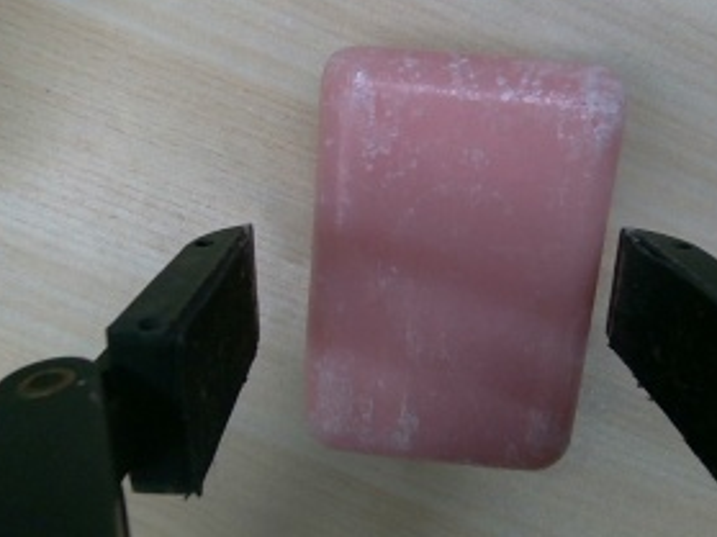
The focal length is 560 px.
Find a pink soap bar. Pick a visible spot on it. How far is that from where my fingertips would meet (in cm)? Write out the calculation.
Where the fingertips would meet: at (428, 260), depth: about 11.2 cm
Pink soap bar: at (471, 142), depth: about 7.7 cm
Forward = object depth - fingertip depth = 7.7 - 11.2 = -3.5 cm
Right of the fingertips: about 0.3 cm
Down from the fingertips: about -1.8 cm
Distance = sqrt(forward^2 + right^2 + down^2) = sqrt((-3.5)^2 + 0.3^2 + (-1.8)^2) = 3.9 cm
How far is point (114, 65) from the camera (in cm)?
12.5
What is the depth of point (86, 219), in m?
0.133
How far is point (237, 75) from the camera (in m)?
0.124
